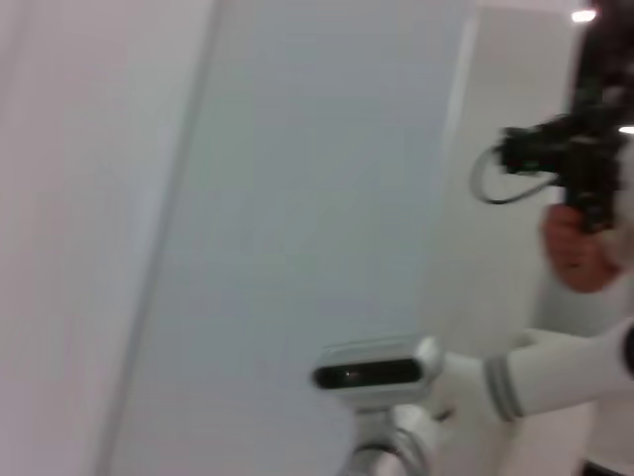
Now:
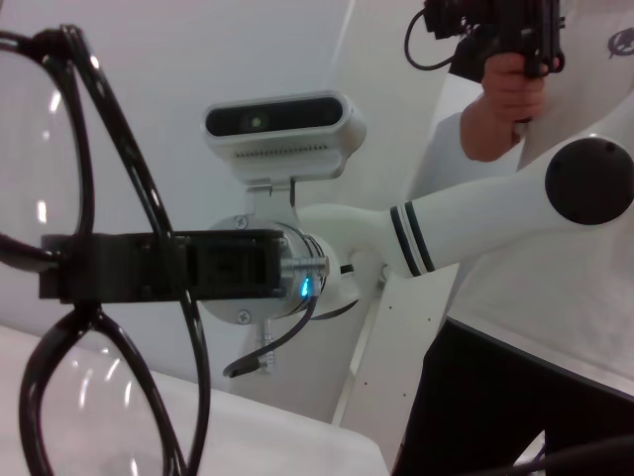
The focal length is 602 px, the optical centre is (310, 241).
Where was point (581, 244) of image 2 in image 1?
out of view
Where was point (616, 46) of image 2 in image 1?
out of view
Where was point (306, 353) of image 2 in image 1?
out of view
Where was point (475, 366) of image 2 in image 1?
out of view
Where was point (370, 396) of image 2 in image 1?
out of view
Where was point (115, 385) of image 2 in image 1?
out of view
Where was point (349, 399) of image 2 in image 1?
out of view
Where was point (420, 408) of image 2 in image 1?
out of view
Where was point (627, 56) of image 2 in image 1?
out of view
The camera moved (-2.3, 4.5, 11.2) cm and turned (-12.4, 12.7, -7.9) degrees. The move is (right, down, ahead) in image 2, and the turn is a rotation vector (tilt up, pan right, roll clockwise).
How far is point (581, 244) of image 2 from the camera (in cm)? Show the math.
Same point in image 1: out of view, so can't triangulate
Estimated depth ~ 82.5 cm
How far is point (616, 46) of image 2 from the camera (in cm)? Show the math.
Same point in image 1: out of view, so can't triangulate
Estimated depth ~ 90.5 cm
